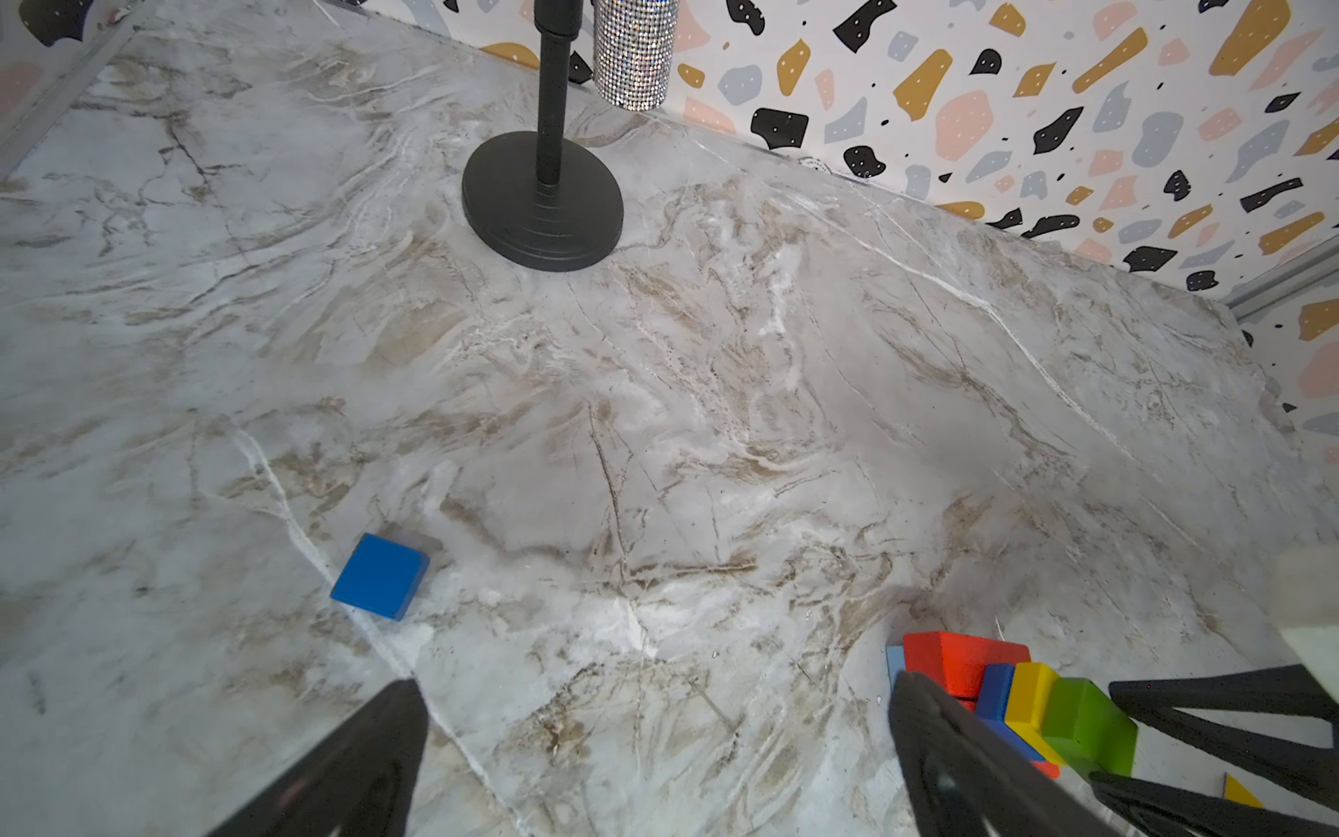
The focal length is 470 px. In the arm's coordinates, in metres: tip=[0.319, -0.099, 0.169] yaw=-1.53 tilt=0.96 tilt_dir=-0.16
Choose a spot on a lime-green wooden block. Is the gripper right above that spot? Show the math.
Lime-green wooden block: at (1090, 730)
Where the gripper would land: (568, 701)
Offset right in the picture: about 0.216 m
Offset up in the picture: about -0.012 m
Picture right, in the arm's axes = (cos(yaw), sin(yaw)) = (cos(-1.53), sin(-1.53)) = (0.041, -0.999)
Picture up, in the arm's axes = (-sin(yaw), cos(yaw)) = (0.999, 0.041)
Move = offset right * picture right + offset up * picture up = 0.216 * (0.041, -0.999) + (-0.012) * (0.999, 0.041) = (-0.003, -0.216) m
Target = tip + move = (0.319, -0.099) + (-0.003, -0.216) = (0.316, -0.315) m
Length of the move = sqrt((-0.003)^2 + (-0.216)^2) = 0.216 m
Lined up (within 0.02 m)? 0.216 >= 0.02, so no
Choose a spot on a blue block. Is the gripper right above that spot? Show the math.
Blue block: at (383, 570)
Where the gripper would land: (568, 701)
Offset right in the picture: about -0.092 m
Offset up in the picture: about 0.052 m
Picture right, in the arm's axes = (cos(yaw), sin(yaw)) = (cos(-1.53), sin(-1.53)) = (0.041, -0.999)
Picture up, in the arm's axes = (-sin(yaw), cos(yaw)) = (0.999, 0.041)
Move = offset right * picture right + offset up * picture up = -0.092 * (0.041, -0.999) + 0.052 * (0.999, 0.041) = (0.048, 0.094) m
Target = tip + move = (0.319, -0.099) + (0.048, 0.094) = (0.367, -0.005) m
Length of the move = sqrt(0.048^2 + 0.094^2) = 0.106 m
Lined up (within 0.02 m)? 0.106 >= 0.02, so no
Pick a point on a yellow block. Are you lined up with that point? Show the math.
Yellow block: at (1034, 678)
Where the gripper would land: (568, 701)
Offset right in the picture: about 0.212 m
Offset up in the picture: about 0.007 m
Picture right, in the arm's axes = (cos(yaw), sin(yaw)) = (cos(-1.53), sin(-1.53)) = (0.041, -0.999)
Picture up, in the arm's axes = (-sin(yaw), cos(yaw)) = (0.999, 0.041)
Move = offset right * picture right + offset up * picture up = 0.212 * (0.041, -0.999) + 0.007 * (0.999, 0.041) = (0.016, -0.212) m
Target = tip + move = (0.319, -0.099) + (0.016, -0.212) = (0.335, -0.311) m
Length of the move = sqrt(0.016^2 + (-0.212)^2) = 0.213 m
Lined up (within 0.02 m)? 0.213 >= 0.02, so no
